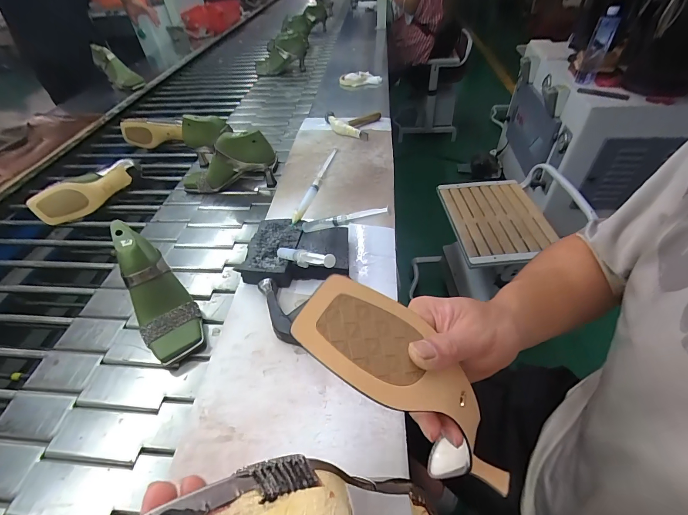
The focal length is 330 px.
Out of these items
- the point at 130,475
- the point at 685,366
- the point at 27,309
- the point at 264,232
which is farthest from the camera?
the point at 27,309

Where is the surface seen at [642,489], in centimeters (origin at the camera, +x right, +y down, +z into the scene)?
(19.7, 15.3, 22.0)

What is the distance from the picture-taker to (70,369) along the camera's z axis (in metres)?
0.50

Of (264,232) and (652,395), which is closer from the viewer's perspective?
(652,395)

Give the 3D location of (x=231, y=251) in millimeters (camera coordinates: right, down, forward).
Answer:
(-226, -13, 669)

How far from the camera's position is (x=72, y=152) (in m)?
1.04

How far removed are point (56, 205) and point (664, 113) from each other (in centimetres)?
179.4

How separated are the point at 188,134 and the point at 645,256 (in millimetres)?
919

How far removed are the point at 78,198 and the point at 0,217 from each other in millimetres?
240

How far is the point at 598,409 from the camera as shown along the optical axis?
11.23 inches

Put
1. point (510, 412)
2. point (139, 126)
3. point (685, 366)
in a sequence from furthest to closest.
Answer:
point (139, 126) > point (510, 412) > point (685, 366)

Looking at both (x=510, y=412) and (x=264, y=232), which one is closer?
(x=510, y=412)

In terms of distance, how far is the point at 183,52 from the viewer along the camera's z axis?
2012mm

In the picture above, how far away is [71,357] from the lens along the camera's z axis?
0.52 meters

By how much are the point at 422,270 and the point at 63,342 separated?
117.3 centimetres

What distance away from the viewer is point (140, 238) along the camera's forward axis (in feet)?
1.79

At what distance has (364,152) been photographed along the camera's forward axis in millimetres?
799

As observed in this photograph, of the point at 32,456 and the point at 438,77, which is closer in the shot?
the point at 32,456

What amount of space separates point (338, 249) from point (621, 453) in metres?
0.39

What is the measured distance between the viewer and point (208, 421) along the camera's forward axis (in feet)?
1.26

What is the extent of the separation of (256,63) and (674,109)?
1736 millimetres

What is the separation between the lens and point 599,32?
1.18m

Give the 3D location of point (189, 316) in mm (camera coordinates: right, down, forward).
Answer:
(-245, 93, 529)
